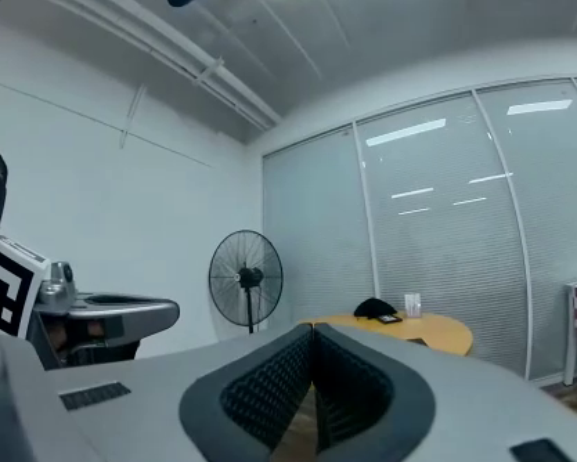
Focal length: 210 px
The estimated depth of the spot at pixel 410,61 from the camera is 1.44 m.
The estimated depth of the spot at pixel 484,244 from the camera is 1.05 m.
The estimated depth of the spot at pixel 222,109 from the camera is 2.21 m.
